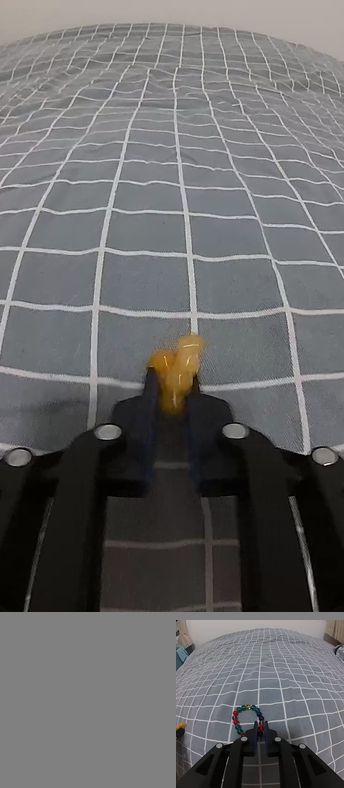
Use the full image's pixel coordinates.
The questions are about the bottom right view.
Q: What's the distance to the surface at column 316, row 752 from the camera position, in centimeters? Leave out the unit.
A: 9.0
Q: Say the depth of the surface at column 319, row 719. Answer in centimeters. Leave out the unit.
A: 12.2
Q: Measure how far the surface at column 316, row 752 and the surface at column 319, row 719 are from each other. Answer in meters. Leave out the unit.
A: 0.065
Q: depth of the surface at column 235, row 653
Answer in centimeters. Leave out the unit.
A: 35.1
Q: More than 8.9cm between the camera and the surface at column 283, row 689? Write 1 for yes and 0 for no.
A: 1
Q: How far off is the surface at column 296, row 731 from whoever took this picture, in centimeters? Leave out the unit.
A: 11.6
